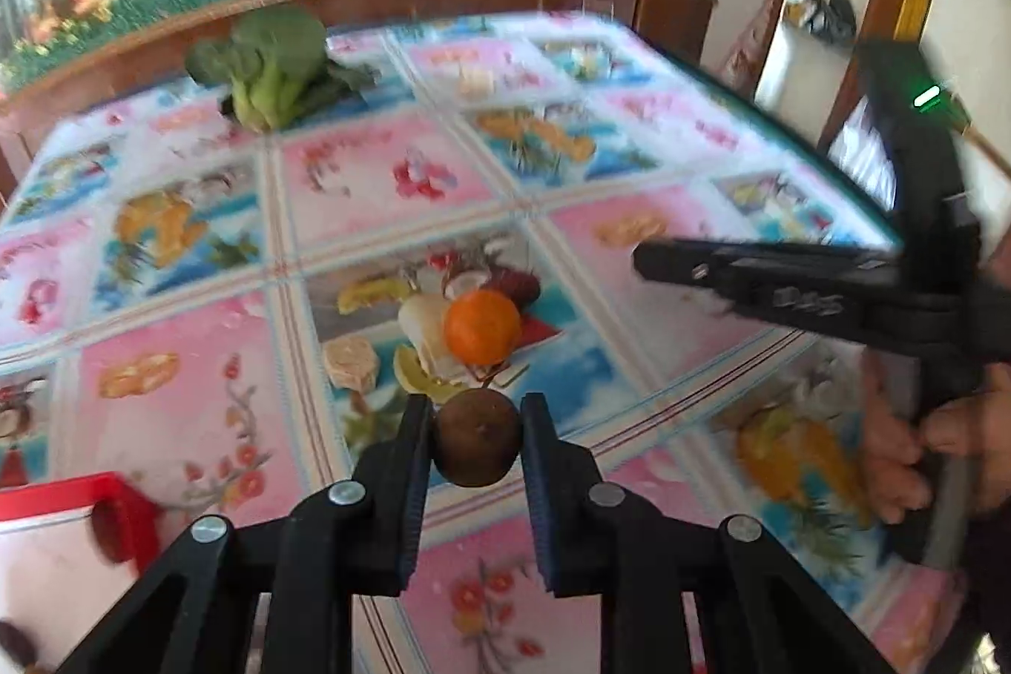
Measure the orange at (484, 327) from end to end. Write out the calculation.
Physical size: about 3.3 cm
Edges: (443, 327), (521, 327)
Size in the image = 521 - 443 = 78 px
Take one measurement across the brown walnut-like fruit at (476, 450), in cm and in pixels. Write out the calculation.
Physical size: about 2.4 cm
Edges: (474, 487), (481, 388)
Size in the image = sqrt((481 - 474)^2 + (487 - 388)^2) = 99 px
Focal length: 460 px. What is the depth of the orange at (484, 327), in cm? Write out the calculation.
Distance from the camera = focal length * physical size / size in the image = 460 * 3.3 / 78 = 19.5 cm
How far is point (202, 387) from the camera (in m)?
0.182
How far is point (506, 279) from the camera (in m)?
0.213
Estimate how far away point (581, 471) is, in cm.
8.2
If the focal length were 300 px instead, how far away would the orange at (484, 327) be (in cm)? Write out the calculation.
Distance from the camera = focal length * physical size / size in the image = 300 * 3.3 / 78 = 12.7 cm
